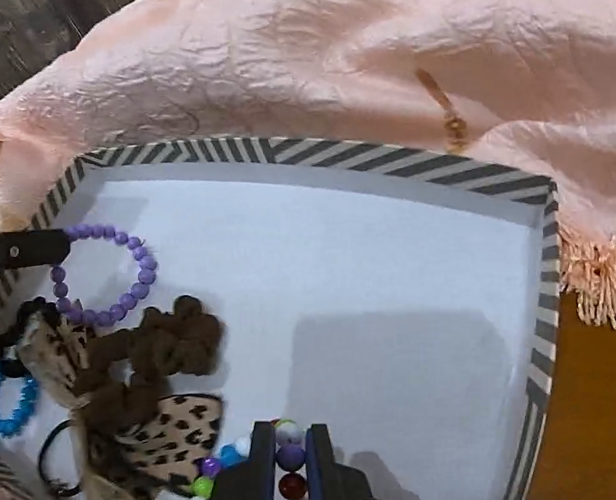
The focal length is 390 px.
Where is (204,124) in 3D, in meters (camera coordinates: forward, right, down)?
(0.236, -0.064, -0.083)

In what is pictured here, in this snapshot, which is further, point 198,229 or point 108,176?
point 108,176

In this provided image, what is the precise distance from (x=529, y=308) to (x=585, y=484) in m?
0.079

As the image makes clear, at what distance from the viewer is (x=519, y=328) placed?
0.490 feet

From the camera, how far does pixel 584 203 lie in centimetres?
17.2

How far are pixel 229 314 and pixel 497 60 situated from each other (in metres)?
0.187

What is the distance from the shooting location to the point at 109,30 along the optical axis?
22.8 cm

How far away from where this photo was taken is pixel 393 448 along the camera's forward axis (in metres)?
0.135

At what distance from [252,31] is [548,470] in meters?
0.253

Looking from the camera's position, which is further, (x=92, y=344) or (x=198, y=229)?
(x=198, y=229)

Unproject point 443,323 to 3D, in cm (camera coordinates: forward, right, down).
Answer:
(16.0, 5.9, 3.0)

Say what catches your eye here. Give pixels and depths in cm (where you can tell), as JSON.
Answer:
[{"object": "crumpled pink scarf", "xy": [461, 37], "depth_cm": 16.3}, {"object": "leopard-print bow", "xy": [167, 441], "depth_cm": 15.4}, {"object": "blue bead bracelet", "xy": [11, 398]}, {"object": "black hair tie", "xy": [55, 459]}, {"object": "multicoloured bead bracelet", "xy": [290, 459]}, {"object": "brown scrunchie", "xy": [167, 345], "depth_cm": 16.3}]

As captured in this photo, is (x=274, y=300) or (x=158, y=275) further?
(x=158, y=275)

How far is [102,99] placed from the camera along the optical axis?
227 millimetres

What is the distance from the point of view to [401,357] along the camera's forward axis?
156 mm

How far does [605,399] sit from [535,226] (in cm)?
8.8

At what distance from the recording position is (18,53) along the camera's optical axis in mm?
522

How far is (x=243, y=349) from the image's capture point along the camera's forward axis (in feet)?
0.580
